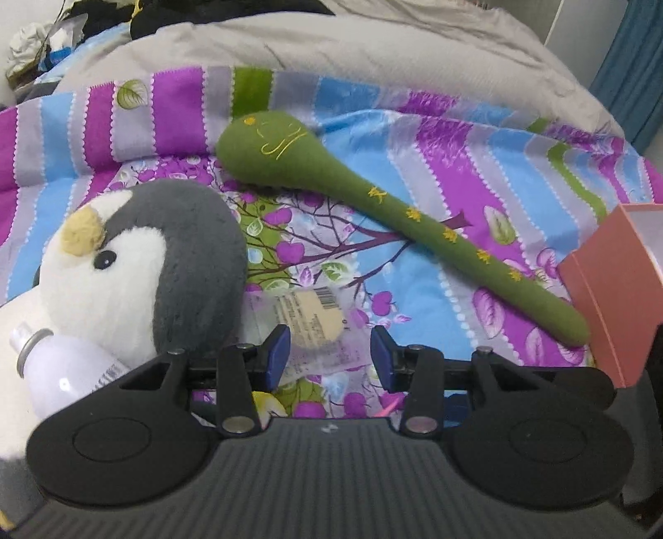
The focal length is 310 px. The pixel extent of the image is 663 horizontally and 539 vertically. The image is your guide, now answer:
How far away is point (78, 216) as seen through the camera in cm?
14.0

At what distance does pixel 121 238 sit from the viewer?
0.16 m

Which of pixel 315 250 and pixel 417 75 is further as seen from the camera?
pixel 417 75

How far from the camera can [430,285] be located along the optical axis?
0.28 metres

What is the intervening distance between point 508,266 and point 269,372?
0.860 feet

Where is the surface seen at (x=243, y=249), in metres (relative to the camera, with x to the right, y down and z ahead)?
(-0.061, -0.007, 0.211)

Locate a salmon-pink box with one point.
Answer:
[618, 299]

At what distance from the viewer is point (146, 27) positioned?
1.490 ft

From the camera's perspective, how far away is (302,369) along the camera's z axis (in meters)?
0.22

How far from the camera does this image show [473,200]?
0.34m

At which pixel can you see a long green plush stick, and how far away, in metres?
(398, 216), 0.285 metres

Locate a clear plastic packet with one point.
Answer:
[309,328]

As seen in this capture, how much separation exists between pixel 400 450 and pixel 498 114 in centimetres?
49.6

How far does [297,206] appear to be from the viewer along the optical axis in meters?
0.30

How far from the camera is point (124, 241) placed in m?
0.16

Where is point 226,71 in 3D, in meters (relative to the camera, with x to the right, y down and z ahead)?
(-0.124, -0.224, 0.304)

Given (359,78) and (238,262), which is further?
(359,78)

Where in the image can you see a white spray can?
(66,369)

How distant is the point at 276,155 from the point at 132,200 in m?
0.15

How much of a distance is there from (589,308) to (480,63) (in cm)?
40.2

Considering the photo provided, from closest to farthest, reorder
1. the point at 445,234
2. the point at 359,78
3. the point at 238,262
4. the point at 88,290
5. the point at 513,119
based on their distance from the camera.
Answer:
the point at 88,290, the point at 238,262, the point at 445,234, the point at 359,78, the point at 513,119
